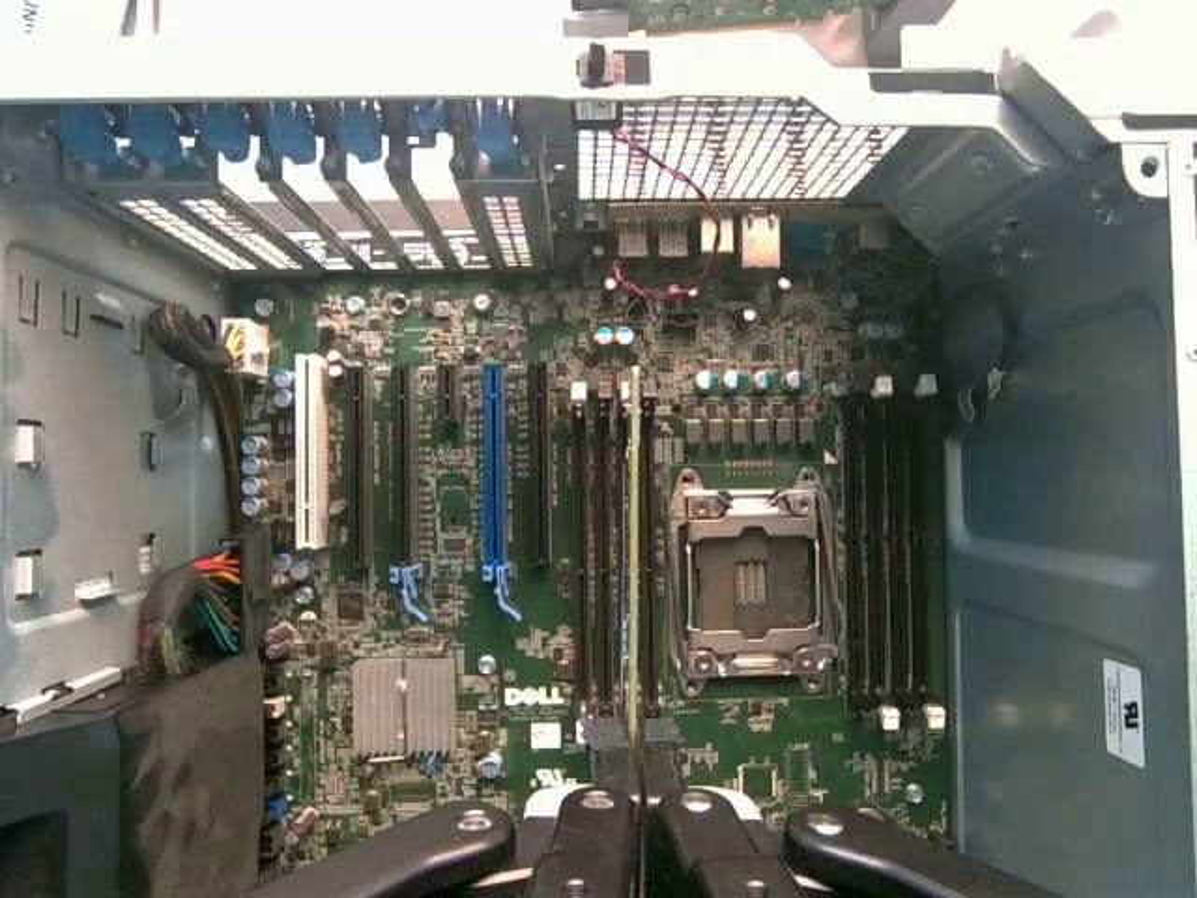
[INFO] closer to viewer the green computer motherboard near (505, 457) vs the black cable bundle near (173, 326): The black cable bundle
